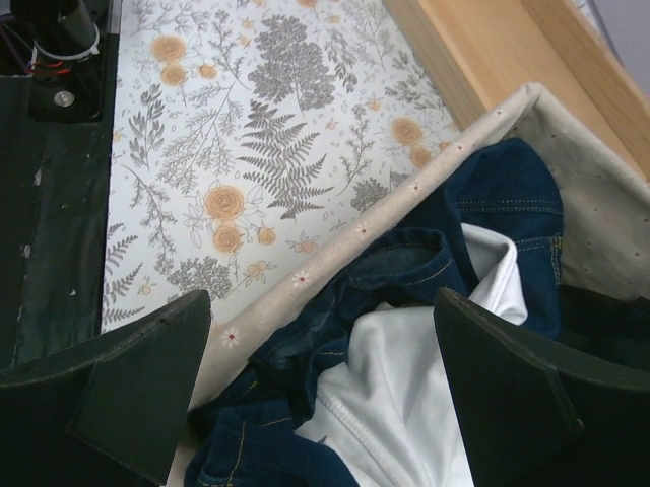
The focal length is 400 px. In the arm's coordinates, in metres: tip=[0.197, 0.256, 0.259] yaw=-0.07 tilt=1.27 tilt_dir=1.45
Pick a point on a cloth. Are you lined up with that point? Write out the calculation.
Cloth: pixel (384, 415)
Where the gripper would land if lowered straight down: (287, 352)
Error right in the image ≈ 0.065 m
Error up in the image ≈ -0.042 m
Image right, in the arm's axes = (cos(yaw), sin(yaw)) = (cos(-0.07), sin(-0.07)) = (0.998, -0.070)
Image up, in the arm's axes = (-sin(yaw), cos(yaw)) = (0.070, 0.998)
Move = error right × image right + error up × image up = 0.065 × (0.998, -0.070) + (-0.042) × (0.070, 0.998) = (0.062, -0.046) m
Target = tip + move = (0.197, 0.256) + (0.062, -0.046) = (0.259, 0.210) m
Length of the move = √(0.062² + (-0.046)²) = 0.077 m
Lined up (within 0.02 m)? 0.077 ≥ 0.02, so no
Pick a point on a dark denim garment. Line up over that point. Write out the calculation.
Dark denim garment: pixel (502, 192)
Where the gripper would land if lowered straight down: (287, 352)
Error right in the image ≈ 0.166 m
Error up in the image ≈ 0.126 m
Image right, in the arm's axes = (cos(yaw), sin(yaw)) = (cos(-0.07), sin(-0.07)) = (0.998, -0.070)
Image up, in the arm's axes = (-sin(yaw), cos(yaw)) = (0.070, 0.998)
Move = error right × image right + error up × image up = 0.166 × (0.998, -0.070) + 0.126 × (0.070, 0.998) = (0.174, 0.114) m
Target = tip + move = (0.197, 0.256) + (0.174, 0.114) = (0.371, 0.370) m
Length of the move = √(0.174² + 0.114²) = 0.208 m
Lined up before moving (within 0.02 m)? 0.208 ≥ 0.02, so no
